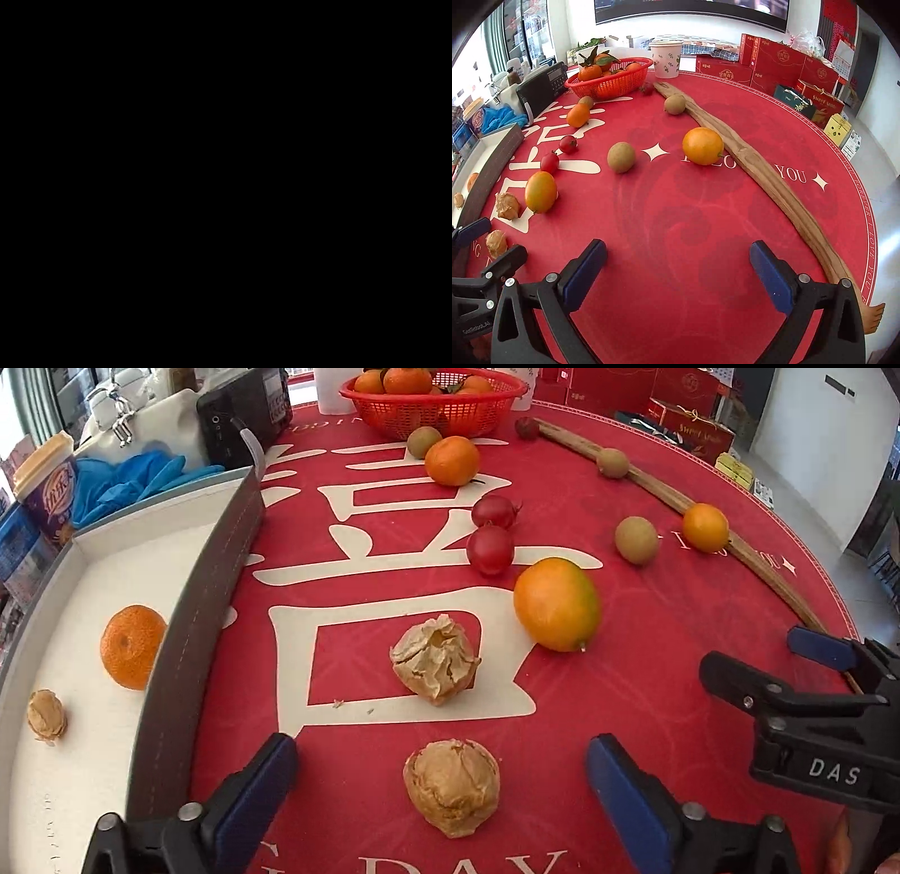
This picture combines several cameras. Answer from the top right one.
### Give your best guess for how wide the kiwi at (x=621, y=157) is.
My estimate is 2.7cm.

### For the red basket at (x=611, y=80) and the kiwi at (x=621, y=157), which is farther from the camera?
My answer is the red basket.

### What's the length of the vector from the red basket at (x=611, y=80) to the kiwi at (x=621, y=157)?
That's roughly 16.5cm.

